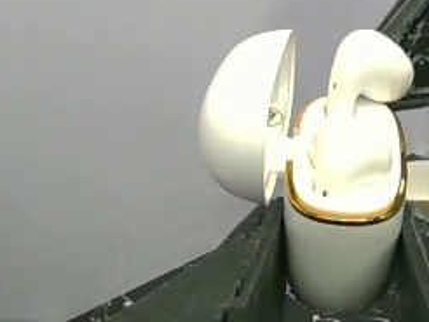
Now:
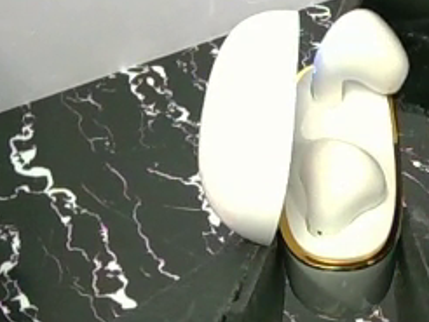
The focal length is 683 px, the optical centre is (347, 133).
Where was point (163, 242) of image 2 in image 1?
out of view
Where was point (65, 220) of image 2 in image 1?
out of view
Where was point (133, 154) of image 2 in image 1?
out of view
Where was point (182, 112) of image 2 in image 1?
out of view
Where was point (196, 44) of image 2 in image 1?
[108, 299]
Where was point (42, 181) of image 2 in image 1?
out of view
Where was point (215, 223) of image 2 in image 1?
out of view
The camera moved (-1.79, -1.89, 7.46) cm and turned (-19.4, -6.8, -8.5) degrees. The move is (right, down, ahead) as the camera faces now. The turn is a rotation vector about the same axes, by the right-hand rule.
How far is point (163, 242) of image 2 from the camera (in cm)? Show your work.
Same point in image 1: out of view, so can't triangulate
Depth ≈ 52.6 cm
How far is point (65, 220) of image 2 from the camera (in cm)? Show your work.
Same point in image 1: out of view, so can't triangulate
Depth ≈ 54.5 cm
